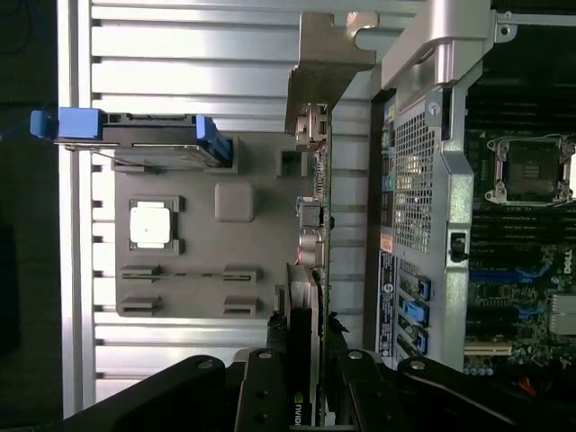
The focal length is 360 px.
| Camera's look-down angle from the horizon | 88 degrees |
